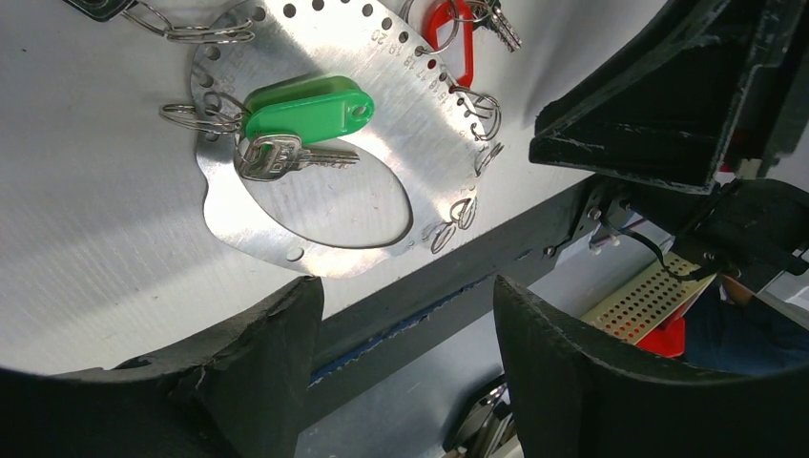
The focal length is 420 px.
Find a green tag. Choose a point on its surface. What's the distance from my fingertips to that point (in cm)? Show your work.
Where the fingertips would meet: at (406, 283), depth ≈ 14.9 cm
Green tag: at (319, 110), depth ≈ 15.1 cm
Ahead = object depth − fingertip depth = 15.1 − 14.9 = 0.2 cm
Right of the fingertips ≈ -3.2 cm
Down from the fingertips ≈ -6.3 cm
Distance = √(ahead² + right² + down²) = √(0.2² + (-3.2)² + (-6.3)²) = 7.1 cm
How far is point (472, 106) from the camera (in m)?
0.211
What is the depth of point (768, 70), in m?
0.160
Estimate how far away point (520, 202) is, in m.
0.309
